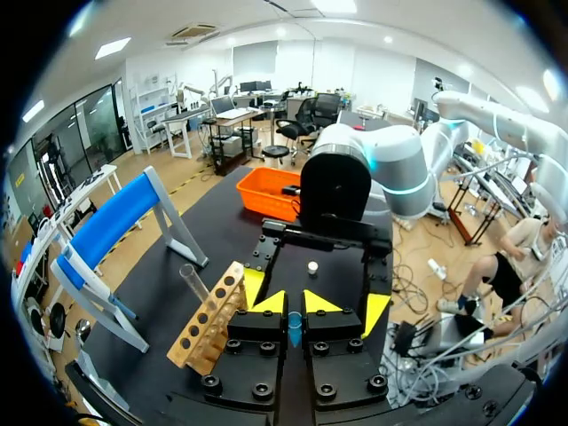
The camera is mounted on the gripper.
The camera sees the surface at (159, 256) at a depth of 44.9 cm.
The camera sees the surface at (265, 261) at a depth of 16.0 cm.
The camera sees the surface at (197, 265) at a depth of 44.5 cm.
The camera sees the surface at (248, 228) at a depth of 55.4 cm.
